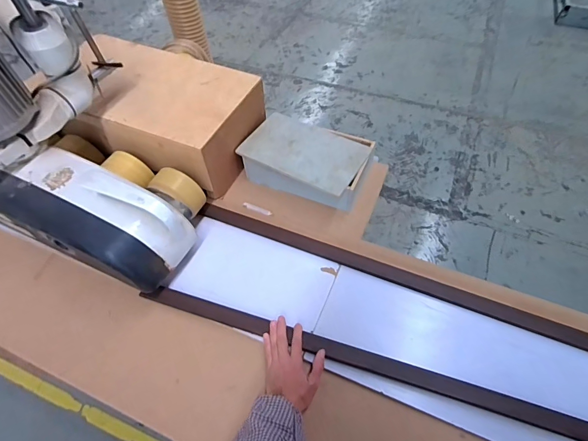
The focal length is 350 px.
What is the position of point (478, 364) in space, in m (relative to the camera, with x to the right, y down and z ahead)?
(0.331, 0.259, 0.618)

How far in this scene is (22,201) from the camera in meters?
0.66

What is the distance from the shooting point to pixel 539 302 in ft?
2.31

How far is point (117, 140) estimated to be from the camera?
2.664 ft

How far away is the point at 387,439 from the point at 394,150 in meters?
1.93

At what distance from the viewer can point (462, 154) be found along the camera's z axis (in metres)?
2.23

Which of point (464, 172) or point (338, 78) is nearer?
point (464, 172)

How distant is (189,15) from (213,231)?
3.255 feet

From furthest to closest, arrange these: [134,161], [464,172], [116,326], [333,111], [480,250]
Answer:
1. [333,111]
2. [464,172]
3. [480,250]
4. [134,161]
5. [116,326]

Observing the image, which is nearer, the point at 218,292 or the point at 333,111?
the point at 218,292

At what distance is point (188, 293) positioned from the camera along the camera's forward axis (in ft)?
2.40

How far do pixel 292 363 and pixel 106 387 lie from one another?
0.35 meters

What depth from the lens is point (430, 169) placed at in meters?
2.17

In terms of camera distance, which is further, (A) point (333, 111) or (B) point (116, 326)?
(A) point (333, 111)

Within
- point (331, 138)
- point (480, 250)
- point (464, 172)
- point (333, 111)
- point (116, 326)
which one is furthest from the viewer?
point (333, 111)

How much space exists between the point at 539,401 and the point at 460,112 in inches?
89.65

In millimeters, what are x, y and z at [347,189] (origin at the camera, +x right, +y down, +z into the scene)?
(122, -70, 792)

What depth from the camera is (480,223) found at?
6.442 feet

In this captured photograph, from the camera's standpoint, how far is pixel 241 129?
33.95 inches

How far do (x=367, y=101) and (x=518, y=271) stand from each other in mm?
1488

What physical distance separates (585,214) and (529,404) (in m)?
2.05

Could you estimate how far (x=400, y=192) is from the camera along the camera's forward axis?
6.684ft

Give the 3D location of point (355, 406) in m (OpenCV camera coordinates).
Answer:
(0.106, 0.319, 0.602)
